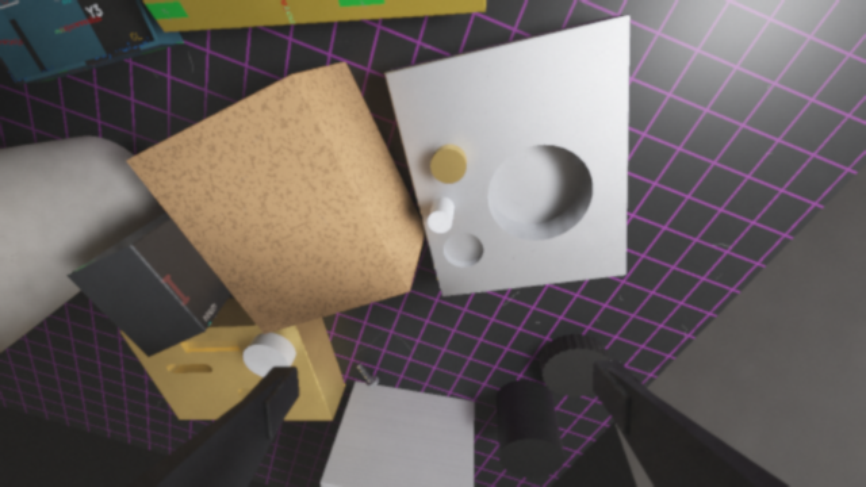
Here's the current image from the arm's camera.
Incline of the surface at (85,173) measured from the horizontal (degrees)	85
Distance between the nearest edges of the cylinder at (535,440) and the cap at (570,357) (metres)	0.010
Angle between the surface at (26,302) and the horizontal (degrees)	86
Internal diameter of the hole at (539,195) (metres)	0.049
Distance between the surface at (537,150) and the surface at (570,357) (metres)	0.134
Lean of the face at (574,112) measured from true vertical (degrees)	90
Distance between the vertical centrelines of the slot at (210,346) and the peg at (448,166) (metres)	0.196
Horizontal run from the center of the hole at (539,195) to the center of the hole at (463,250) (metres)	0.048
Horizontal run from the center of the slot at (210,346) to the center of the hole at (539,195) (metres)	0.223
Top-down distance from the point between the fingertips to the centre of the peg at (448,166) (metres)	0.058
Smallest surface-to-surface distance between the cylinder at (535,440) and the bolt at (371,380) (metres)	0.088
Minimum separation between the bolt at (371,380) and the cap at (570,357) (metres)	0.117
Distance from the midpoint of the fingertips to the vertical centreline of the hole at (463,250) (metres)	0.011
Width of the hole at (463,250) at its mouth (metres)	0.021
